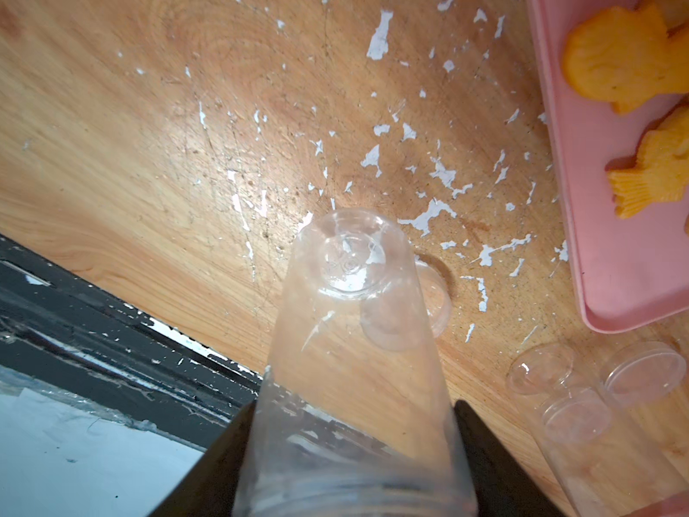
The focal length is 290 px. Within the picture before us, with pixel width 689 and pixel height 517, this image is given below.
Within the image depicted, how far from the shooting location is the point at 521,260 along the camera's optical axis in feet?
0.656

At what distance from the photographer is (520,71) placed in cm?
14.5

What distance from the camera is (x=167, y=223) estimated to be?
0.187 metres

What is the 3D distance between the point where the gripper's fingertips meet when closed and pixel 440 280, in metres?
0.133

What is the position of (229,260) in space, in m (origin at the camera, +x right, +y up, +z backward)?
(-0.078, -0.001, -0.200)

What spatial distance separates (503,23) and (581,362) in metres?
0.261

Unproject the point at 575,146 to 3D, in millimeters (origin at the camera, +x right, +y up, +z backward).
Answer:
(134, 61, -161)

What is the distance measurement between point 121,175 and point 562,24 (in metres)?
0.247

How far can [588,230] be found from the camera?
186 millimetres

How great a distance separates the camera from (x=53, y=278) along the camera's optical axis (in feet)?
0.680

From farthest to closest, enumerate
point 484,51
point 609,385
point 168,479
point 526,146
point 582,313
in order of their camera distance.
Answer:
point 168,479 > point 609,385 > point 582,313 > point 526,146 > point 484,51

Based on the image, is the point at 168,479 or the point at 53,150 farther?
the point at 168,479

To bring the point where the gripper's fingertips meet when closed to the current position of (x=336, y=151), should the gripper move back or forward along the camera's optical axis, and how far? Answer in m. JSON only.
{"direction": "forward", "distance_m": 0.069}

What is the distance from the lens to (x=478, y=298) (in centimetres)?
21.5

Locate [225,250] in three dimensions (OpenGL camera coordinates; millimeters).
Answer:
(-79, 5, -196)

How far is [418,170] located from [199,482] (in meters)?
0.160

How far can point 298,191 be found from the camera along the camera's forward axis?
177mm

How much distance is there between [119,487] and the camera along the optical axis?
1.114ft

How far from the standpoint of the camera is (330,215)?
0.183 m

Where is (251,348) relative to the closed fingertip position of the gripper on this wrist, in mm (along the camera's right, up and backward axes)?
(-80, -19, -142)

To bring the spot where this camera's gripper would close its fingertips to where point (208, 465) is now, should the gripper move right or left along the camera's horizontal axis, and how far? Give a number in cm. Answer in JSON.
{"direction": "left", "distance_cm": 3.7}

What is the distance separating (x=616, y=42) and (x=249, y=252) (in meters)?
0.218

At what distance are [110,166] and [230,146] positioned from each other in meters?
0.070

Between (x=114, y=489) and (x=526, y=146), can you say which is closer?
(x=526, y=146)

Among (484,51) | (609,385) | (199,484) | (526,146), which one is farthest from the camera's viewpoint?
(609,385)

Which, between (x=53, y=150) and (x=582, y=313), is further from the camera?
(x=582, y=313)

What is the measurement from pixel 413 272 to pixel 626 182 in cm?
13.1
